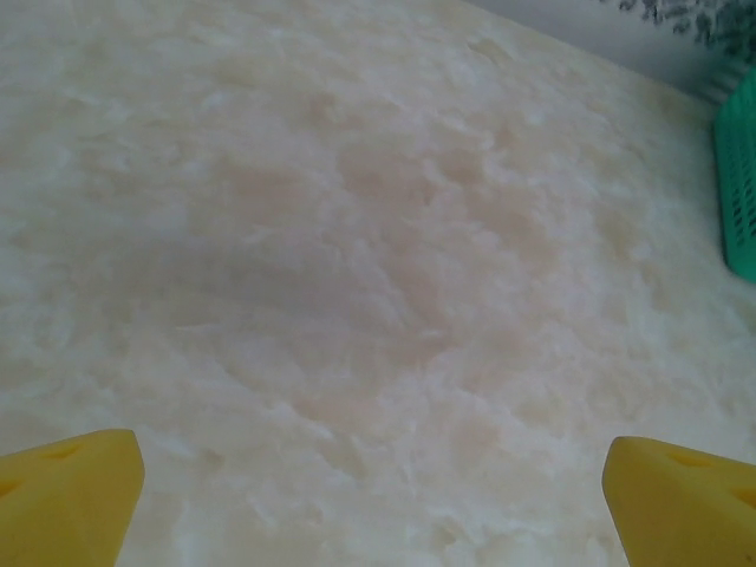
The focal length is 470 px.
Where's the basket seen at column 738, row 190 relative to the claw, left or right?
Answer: right
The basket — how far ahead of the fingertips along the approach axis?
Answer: approximately 31.0 centimeters
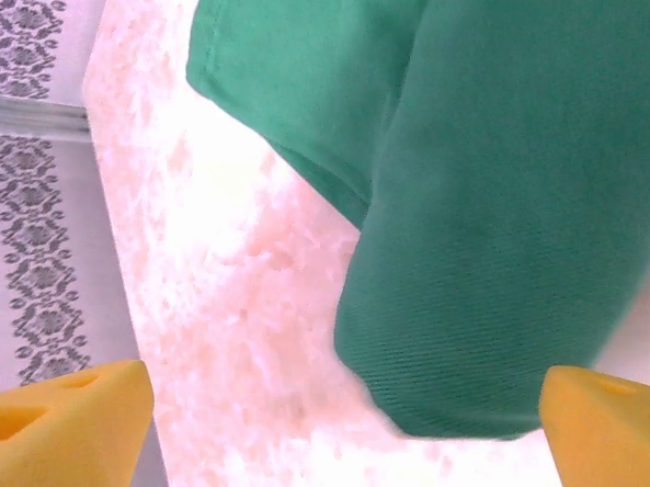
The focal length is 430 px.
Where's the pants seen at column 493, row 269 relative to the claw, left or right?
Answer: right
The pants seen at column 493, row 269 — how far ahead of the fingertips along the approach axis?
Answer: approximately 3.4 centimeters
